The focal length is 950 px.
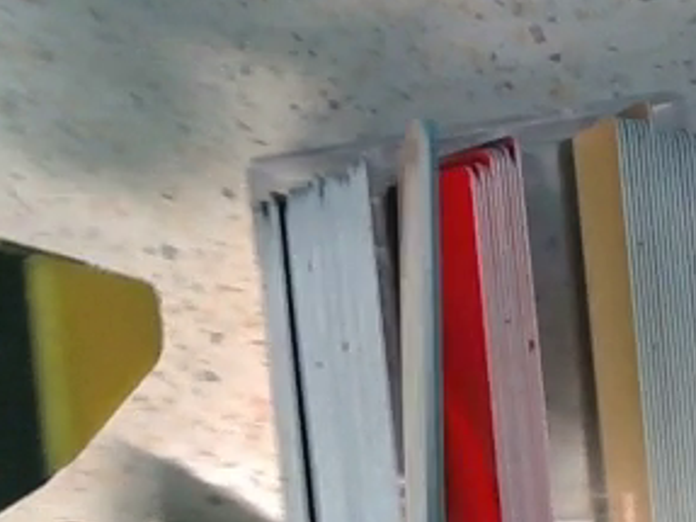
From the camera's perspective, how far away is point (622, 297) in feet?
0.530

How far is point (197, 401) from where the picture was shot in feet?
0.935

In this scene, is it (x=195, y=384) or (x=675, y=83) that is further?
(x=195, y=384)

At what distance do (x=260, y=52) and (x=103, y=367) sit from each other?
13.1 centimetres

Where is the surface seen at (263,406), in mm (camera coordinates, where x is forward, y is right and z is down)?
(277, -24, 42)

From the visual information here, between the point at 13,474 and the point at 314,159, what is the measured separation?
0.439ft

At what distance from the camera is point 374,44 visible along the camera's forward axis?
257mm

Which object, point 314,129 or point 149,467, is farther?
point 149,467

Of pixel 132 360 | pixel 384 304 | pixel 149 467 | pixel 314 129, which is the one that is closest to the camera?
pixel 132 360

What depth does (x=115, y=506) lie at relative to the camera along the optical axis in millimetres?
299

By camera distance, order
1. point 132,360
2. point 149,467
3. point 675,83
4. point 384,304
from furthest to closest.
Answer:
point 149,467
point 675,83
point 384,304
point 132,360

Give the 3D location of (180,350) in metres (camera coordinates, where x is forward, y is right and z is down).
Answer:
(0.286, -0.049, 0.027)

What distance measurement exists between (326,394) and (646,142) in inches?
3.47

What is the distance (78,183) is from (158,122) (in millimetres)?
34

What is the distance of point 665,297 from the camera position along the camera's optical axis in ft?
0.504

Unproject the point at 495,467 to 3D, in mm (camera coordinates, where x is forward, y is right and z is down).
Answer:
(185, 29, 41)

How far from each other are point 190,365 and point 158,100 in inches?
3.08

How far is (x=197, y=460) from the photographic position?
0.286 meters

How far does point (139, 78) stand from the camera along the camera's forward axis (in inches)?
11.28

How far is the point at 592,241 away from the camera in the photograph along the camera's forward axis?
0.575 ft

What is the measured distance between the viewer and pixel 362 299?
202mm

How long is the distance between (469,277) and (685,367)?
4.9cm

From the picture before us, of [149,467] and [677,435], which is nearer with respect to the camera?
[677,435]
